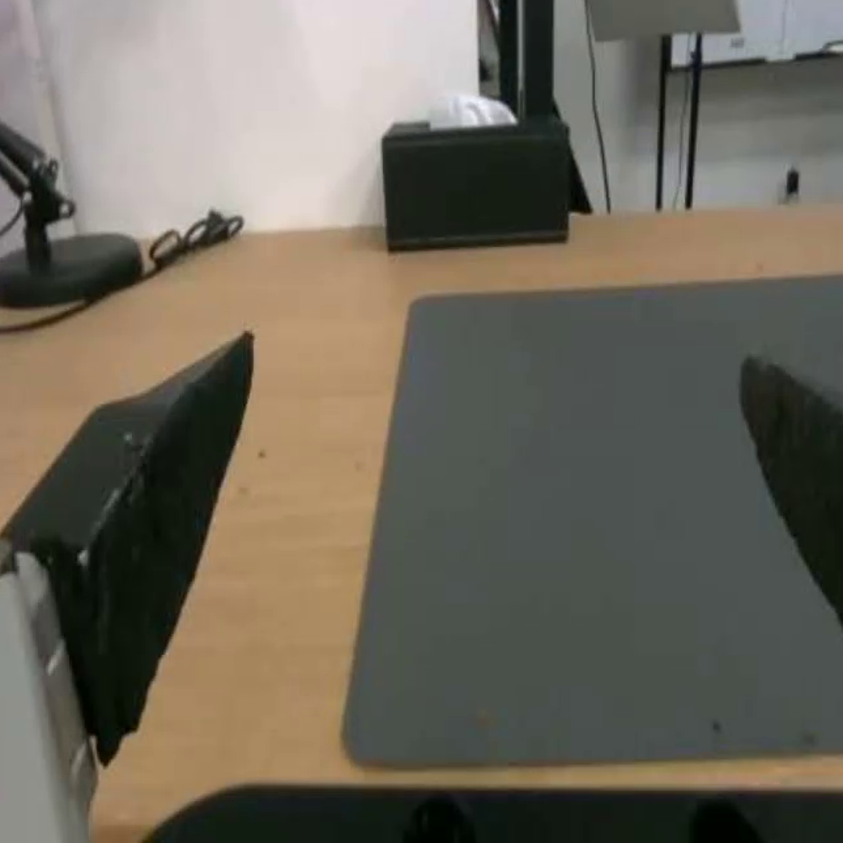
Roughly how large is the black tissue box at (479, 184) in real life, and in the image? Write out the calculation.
Physical size ≈ 19.9 cm
Edge pixels: (384, 187), (568, 182)
Size in pixels = √((568 − 384)² + (187 − 182)²) = 184 px
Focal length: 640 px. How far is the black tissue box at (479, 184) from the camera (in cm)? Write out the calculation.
Depth = focal length × physical size / size in pixels = 640 × 19.9 / 184 = 69.2 cm
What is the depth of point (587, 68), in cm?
283.5
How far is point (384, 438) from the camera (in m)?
0.377
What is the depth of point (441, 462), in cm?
35.0
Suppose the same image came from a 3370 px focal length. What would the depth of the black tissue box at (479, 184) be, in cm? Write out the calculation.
Depth = focal length × physical size / size in pixels = 3370 × 19.9 / 184 = 364.5 cm
